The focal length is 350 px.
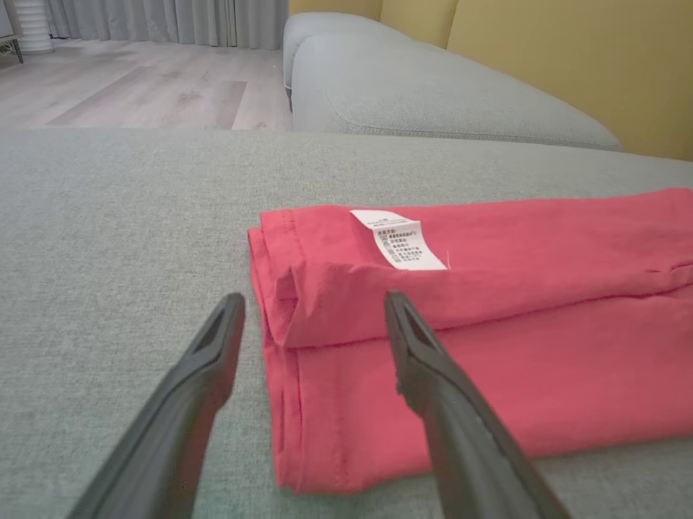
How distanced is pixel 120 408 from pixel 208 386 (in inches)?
3.06

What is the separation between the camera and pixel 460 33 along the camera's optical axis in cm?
138.5

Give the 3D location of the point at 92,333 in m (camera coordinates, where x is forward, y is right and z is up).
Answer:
(0.139, -0.108, -0.032)

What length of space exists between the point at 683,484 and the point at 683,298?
0.10 meters

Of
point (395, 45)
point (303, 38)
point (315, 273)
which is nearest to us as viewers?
point (315, 273)

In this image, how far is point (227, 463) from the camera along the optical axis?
0.11 m

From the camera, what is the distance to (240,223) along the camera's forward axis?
210mm

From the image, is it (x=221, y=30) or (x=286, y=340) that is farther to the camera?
(x=221, y=30)

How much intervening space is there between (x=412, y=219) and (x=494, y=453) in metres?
0.17

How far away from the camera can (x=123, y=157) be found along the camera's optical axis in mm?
277

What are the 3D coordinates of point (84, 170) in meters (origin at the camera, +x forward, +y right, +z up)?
(0.250, -0.198, 0.068)

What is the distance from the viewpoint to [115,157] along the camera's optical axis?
0.904 feet

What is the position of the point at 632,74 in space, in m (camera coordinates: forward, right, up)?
(0.725, 0.552, 0.359)

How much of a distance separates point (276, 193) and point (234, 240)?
2.35 inches

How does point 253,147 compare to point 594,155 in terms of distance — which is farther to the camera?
point 594,155

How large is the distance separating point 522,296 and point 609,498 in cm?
8.2

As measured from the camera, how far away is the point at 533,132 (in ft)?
2.04

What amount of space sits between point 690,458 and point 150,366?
0.707 ft

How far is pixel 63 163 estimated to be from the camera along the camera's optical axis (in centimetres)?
26.1

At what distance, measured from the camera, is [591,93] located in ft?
2.67

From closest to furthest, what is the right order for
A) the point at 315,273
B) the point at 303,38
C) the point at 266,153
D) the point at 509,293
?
the point at 315,273
the point at 509,293
the point at 266,153
the point at 303,38

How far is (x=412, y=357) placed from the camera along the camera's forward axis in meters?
0.08

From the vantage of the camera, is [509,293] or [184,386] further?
[509,293]
